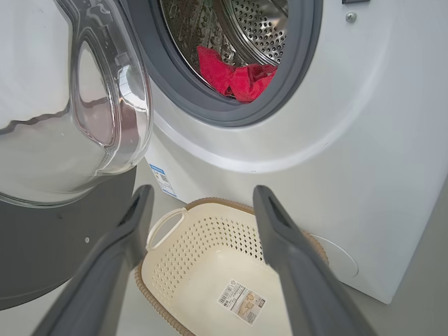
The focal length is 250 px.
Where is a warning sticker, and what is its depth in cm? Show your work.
Location: (239, 299)
Edges: (224, 289), (259, 313)
Apparent size = √((259 - 224)² + (313 - 289)²) = 42 px
Physical size ≈ 7.4 cm
Distance = focal length · physical size / apparent size = 250 · 7.4 / 42 = 44.0 cm
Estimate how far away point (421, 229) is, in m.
0.259
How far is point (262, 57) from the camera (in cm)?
58.6
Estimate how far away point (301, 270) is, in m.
0.066
